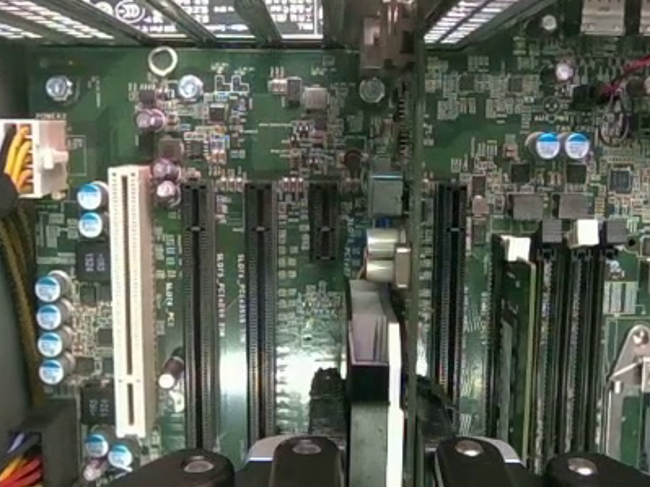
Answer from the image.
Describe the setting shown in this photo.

Inside an open computer case

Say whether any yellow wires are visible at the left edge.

Yes, there are

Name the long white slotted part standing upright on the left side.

A PCI expansion slot

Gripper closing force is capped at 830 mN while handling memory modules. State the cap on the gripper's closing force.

830 mN

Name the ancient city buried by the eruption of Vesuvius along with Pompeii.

Herculaneum

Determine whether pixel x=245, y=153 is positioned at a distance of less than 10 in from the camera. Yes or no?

Yes.

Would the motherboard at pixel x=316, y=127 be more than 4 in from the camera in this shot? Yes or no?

Yes.

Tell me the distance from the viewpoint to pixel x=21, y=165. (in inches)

7.1

